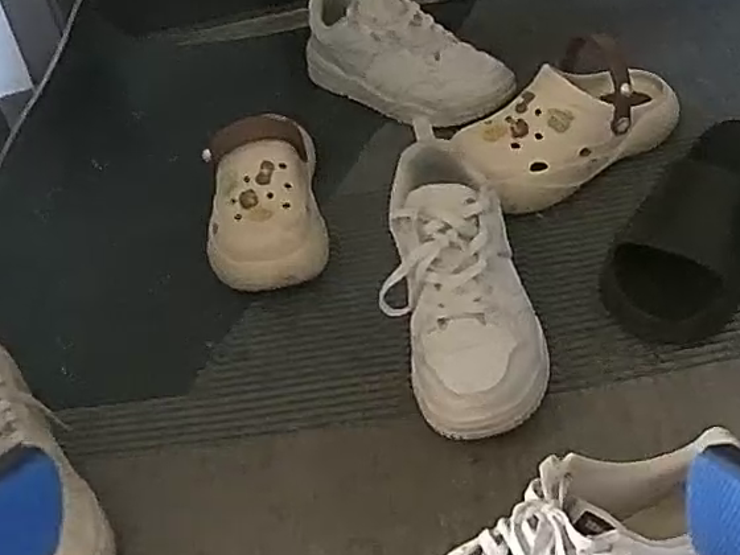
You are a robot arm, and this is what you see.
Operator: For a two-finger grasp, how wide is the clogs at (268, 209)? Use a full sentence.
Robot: Side to side, the width of the clogs at (268, 209) is about 0.104 m.
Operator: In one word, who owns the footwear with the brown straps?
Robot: Unknown
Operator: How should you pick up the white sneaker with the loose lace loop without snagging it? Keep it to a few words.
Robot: Grip the heel collar, avoiding the laces.
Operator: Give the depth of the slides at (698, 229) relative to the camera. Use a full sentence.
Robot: The depth of the slides at (698, 229) is 0.784 m.
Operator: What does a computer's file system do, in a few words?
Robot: Organises and stores files on a drive.
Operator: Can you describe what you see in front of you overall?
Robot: I see several pieces of footwear scattered on a dark, partly ribbed mat and the brownish floor beside it. There are pale sneakers, cream clogs with brown straps and a black open shoe at the right. Blue tips, probably my gripper's, show at the lower left and right edges.
